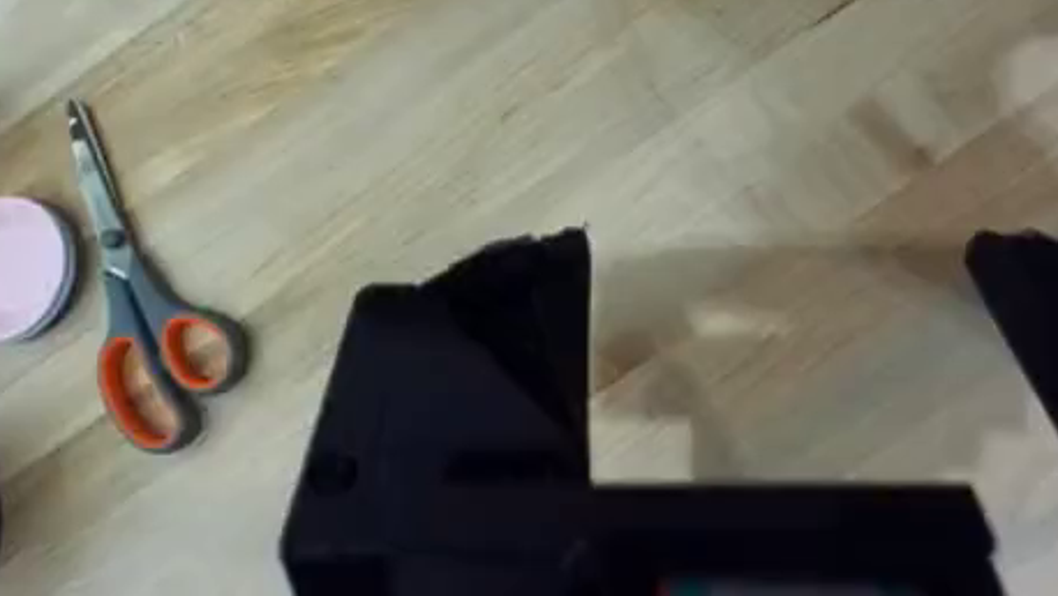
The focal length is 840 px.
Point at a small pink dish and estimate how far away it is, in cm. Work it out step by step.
Pixel: (8, 257)
Edges: (5, 197), (5, 340)
Apparent size = 340 − 197 = 143 px
Actual size ≈ 7.9 cm
Distance = focal length × actual size ÷ apparent size = 840 × 7.9 ÷ 143 = 46.4 cm
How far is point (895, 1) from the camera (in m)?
0.419
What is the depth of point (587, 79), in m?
0.440
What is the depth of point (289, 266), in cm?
45.0
